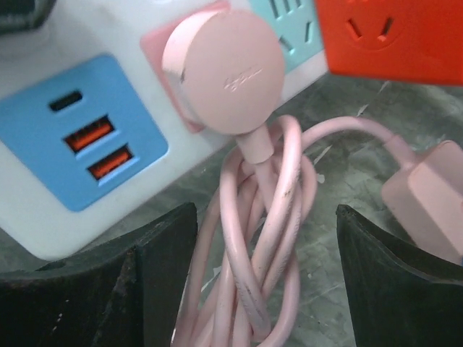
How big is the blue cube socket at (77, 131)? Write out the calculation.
Real size ≈ 3.3 cm
Opposite edges: (25, 164), (136, 95)
Size in pixels = √((136 - 25)² + (164 - 95)²) = 131 px
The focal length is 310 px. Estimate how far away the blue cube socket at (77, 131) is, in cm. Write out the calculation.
Depth = focal length · real size / size in pixels = 310 · 3.3 / 131 = 7.8 cm
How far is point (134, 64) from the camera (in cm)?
8.8
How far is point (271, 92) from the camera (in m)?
0.104
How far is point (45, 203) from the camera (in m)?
0.083
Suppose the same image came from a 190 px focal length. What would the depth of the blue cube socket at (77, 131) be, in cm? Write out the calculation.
Depth = focal length · real size / size in pixels = 190 · 3.3 / 131 = 4.8 cm
